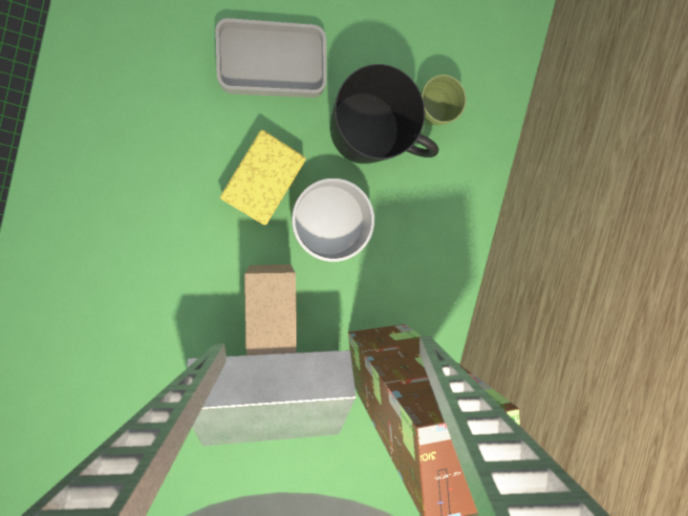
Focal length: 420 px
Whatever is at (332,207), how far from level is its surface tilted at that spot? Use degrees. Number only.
0
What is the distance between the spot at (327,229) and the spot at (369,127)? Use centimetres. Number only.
13
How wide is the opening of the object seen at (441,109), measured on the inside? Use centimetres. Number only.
5
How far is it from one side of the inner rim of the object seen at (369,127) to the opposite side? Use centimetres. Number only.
9
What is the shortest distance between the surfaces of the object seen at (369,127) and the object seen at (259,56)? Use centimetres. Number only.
2
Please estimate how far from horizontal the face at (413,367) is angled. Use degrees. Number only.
90
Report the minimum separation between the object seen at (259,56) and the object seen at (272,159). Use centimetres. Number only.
4
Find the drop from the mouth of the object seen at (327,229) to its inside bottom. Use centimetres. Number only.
4
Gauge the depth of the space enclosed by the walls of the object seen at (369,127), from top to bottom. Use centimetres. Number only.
7
